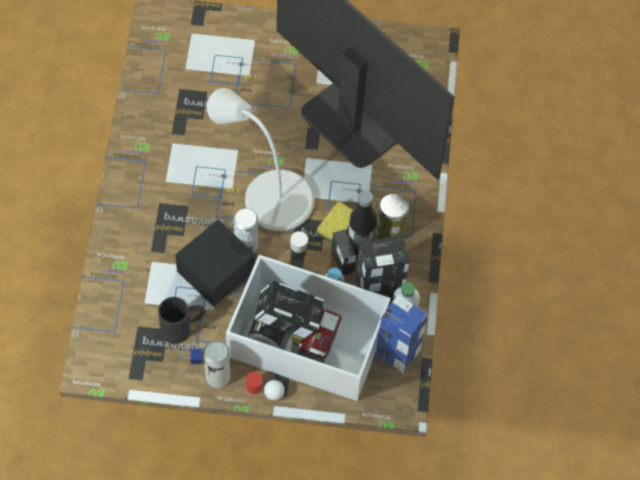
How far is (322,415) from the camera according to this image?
367.5 centimetres

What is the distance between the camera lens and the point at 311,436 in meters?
4.431

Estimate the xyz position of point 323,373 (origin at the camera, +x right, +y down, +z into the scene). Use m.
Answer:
(0.007, 0.283, 3.631)

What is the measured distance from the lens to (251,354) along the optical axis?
12.063ft

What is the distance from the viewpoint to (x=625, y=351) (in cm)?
457.5

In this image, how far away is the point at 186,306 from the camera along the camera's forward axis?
368.3 centimetres

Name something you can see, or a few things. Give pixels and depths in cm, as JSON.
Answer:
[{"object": "box", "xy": [215, 262], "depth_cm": 374.8}, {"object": "cap", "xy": [299, 242], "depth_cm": 384.1}]

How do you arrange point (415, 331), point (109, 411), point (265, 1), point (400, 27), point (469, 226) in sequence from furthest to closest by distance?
point (265, 1)
point (469, 226)
point (109, 411)
point (400, 27)
point (415, 331)

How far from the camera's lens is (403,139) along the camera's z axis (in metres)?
3.877

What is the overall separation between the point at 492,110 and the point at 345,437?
109.8cm

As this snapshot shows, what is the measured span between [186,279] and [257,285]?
16.0 centimetres

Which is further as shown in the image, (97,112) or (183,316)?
(97,112)

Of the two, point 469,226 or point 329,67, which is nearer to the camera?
point 329,67

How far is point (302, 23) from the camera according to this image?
391.4cm

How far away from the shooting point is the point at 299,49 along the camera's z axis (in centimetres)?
401.4

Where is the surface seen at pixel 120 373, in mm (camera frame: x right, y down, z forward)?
(-431, 288, 3706)

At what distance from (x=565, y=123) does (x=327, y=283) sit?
4.754 feet

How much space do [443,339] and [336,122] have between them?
2.721 ft
